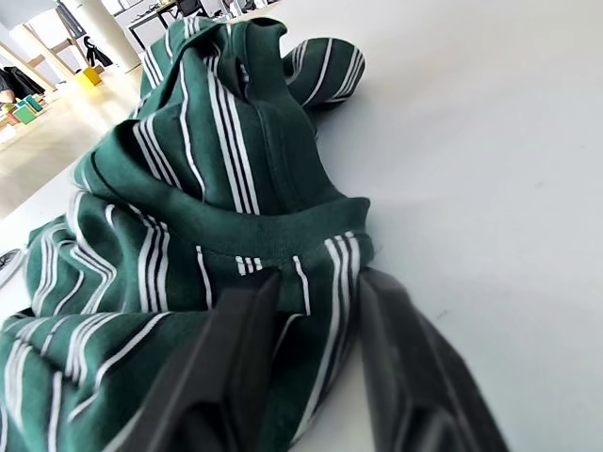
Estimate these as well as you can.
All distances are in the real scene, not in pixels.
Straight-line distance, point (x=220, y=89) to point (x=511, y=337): 14 cm.
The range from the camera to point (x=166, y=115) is 12 cm.
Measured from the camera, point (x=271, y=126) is 12 cm away.
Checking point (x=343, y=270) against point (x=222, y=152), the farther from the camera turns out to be point (x=222, y=152).
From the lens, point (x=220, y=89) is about 12 cm away.
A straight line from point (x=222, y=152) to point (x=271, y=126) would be 2 cm long.
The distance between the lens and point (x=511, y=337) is 9 cm.
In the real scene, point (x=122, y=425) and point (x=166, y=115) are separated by 12 cm, point to point.
